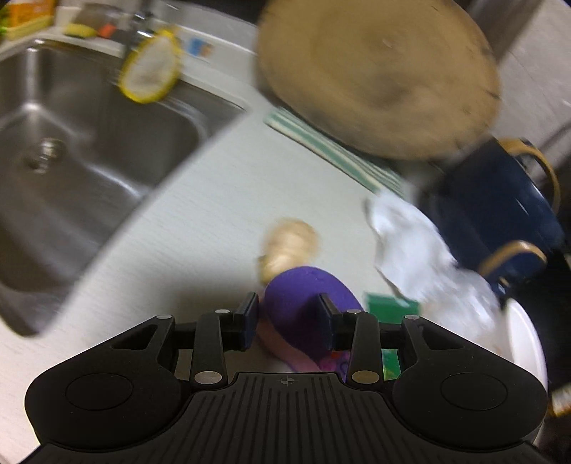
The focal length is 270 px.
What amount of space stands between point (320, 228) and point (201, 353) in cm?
20.7

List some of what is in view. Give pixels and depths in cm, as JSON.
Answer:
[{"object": "purple sponge", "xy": [303, 303], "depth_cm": 13.7}, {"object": "steel sink", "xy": [71, 161], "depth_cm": 39.2}]

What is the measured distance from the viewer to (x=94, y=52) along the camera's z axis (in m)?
0.329

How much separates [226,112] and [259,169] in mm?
142

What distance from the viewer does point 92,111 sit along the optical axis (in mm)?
382

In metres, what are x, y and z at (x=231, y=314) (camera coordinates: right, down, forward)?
(-0.022, 0.031, 0.101)

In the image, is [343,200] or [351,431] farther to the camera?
[343,200]

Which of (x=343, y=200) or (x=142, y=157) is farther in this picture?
(x=142, y=157)

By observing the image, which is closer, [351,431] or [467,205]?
[351,431]

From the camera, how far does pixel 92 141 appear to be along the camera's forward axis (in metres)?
0.406

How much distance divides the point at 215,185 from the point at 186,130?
0.165 m

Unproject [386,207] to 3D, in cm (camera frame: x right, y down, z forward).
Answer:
(11.6, -3.2, 29.6)

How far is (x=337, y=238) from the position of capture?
0.880 feet

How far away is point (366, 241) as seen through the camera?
11.39 inches

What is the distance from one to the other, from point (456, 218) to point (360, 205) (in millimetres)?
135

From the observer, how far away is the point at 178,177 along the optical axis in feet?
0.733

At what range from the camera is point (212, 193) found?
0.753 ft

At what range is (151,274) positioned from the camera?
6.36 inches
